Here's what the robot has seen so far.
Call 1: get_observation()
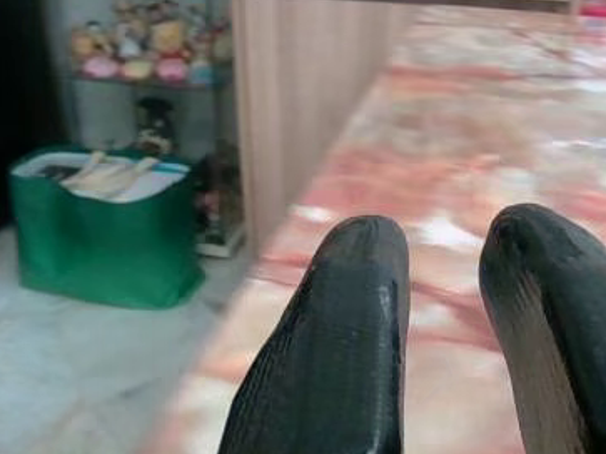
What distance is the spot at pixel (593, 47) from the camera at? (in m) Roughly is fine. About 0.71 metres.
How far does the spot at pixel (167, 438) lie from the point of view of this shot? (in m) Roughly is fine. The depth is 0.21 metres.
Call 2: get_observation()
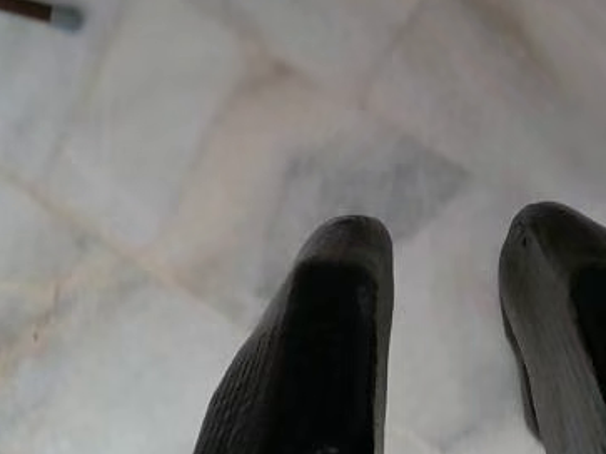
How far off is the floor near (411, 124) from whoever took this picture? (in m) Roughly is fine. The depth is 0.67 metres.
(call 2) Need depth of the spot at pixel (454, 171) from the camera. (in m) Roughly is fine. Looks like 0.66 metres.
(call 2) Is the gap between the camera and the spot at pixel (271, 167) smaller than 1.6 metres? yep
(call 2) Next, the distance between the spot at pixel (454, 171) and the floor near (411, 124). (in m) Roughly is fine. Straight line: 0.06 metres.
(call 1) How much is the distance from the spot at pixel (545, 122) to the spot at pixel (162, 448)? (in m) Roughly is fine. Roughly 0.38 metres in a straight line.
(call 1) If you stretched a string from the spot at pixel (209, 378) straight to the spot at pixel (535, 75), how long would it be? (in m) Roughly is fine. approx 0.48 metres
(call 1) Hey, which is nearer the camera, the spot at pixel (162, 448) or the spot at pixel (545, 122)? The spot at pixel (162, 448) is nearer the lens.
